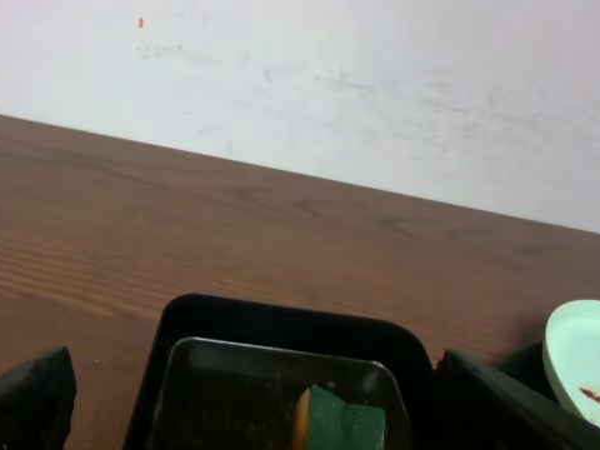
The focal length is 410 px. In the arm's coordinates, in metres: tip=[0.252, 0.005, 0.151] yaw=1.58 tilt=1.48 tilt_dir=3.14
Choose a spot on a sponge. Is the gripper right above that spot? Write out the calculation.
Sponge: pixel (334, 419)
Going straight down, the gripper lands: below the picture
Error right in the picture ≈ 0.072 m
Error up in the picture ≈ 0.079 m
Picture right, in the arm's axes = (cos(yaw), sin(yaw)) = (cos(1.58), sin(1.58)) = (-0.009, 1.000)
Picture up, in the arm's axes = (-sin(yaw), cos(yaw)) = (-1.000, -0.009)
Move = error right * picture right + error up * picture up = 0.072 * (-0.009, 1.000) + 0.079 * (-1.000, -0.009) = (-0.080, 0.071) m
Goal = tip + move = (0.252, 0.005) + (-0.080, 0.071) = (0.172, 0.076) m
Length of the move = sqrt((-0.080)^2 + 0.071^2) = 0.107 m
Lined up (within 0.02 m)? 0.107 >= 0.02, so no
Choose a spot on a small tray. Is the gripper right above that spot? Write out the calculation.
Small tray: pixel (278, 318)
Going straight down, the gripper lands: below the picture
Error right in the picture ≈ 0.042 m
Error up in the picture ≈ 0.161 m
Picture right, in the arm's axes = (cos(yaw), sin(yaw)) = (cos(1.58), sin(1.58)) = (-0.009, 1.000)
Picture up, in the arm's axes = (-sin(yaw), cos(yaw)) = (-1.000, -0.009)
Move = error right * picture right + error up * picture up = 0.042 * (-0.009, 1.000) + 0.161 * (-1.000, -0.009) = (-0.161, 0.041) m
Goal = tip + move = (0.252, 0.005) + (-0.161, 0.041) = (0.091, 0.046) m
Length of the move = sqrt((-0.161)^2 + 0.041^2) = 0.166 m
Lined up (within 0.02 m)? 0.166 >= 0.02, so no
